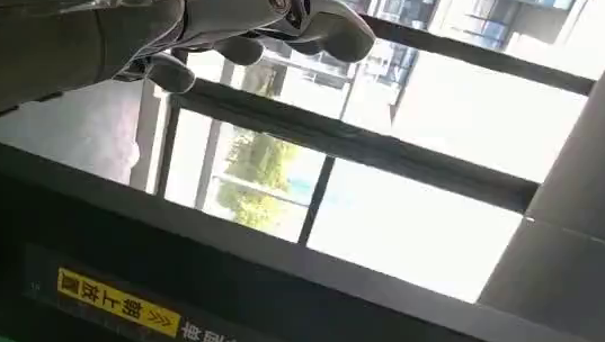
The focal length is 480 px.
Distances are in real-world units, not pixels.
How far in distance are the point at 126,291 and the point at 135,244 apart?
1.54 inches

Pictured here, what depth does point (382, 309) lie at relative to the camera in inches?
11.25

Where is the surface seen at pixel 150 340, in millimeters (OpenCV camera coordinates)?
(-107, 119, 327)

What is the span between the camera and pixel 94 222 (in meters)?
0.304

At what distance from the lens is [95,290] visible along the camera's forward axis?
12.69 inches

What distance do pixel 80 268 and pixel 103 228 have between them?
3.9 cm

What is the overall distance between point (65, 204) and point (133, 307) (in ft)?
0.276

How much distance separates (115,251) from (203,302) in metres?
0.067

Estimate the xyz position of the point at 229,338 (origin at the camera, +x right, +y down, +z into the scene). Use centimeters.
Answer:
(-4.9, 11.0, 31.3)

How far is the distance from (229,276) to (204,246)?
2.4cm

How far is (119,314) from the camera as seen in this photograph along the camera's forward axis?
32.5cm

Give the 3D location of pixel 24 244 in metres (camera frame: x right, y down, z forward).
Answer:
(-0.197, 0.052, 0.321)

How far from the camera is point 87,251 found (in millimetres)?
312

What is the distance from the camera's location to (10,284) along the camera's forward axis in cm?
33.7

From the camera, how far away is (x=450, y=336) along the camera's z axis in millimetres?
284

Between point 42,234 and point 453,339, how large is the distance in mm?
272

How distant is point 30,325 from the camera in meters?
0.347

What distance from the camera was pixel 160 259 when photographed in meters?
0.303
